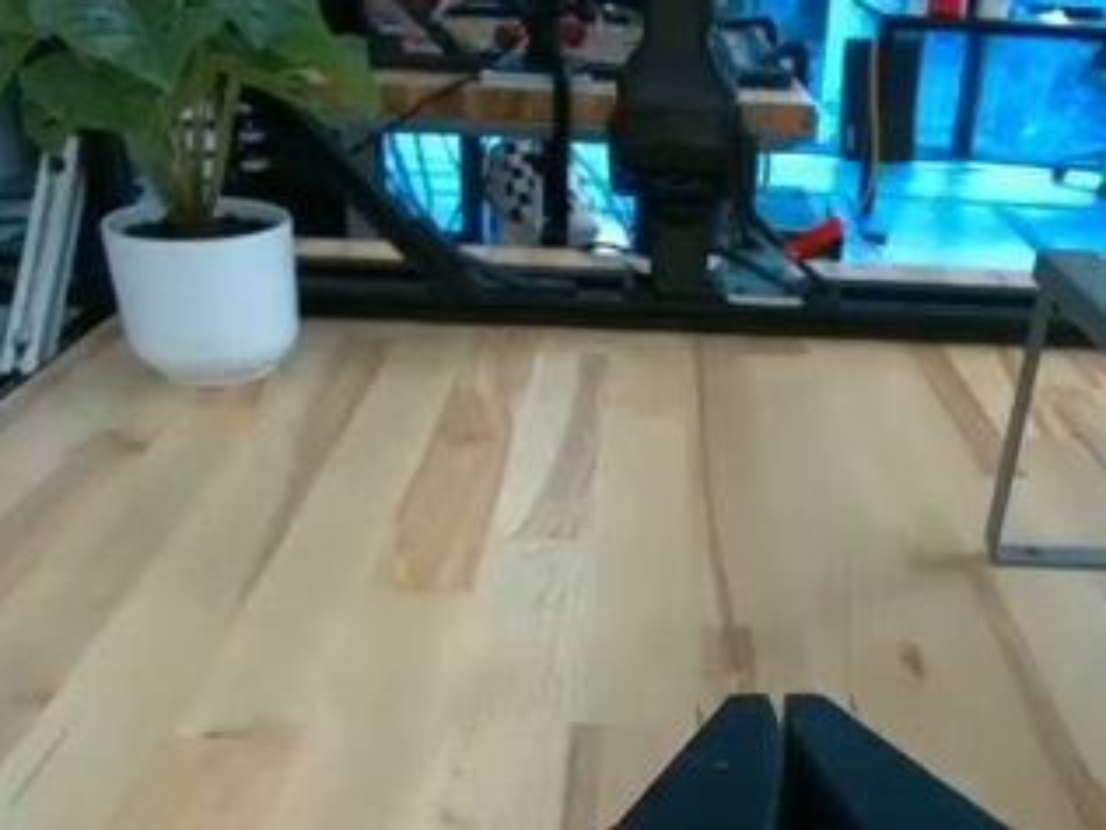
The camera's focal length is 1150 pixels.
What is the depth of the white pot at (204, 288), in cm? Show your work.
Real size ≈ 8.8 cm
Opposite edges: (121, 298), (296, 285)
Apparent size = √((296 − 121)² + (298 − 285)²) = 175 px
Distance = focal length × real size ÷ apparent size = 1150 × 8.8 ÷ 175 = 57.8 cm
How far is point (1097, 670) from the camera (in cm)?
43.5
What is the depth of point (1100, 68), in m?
4.054
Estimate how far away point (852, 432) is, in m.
0.622
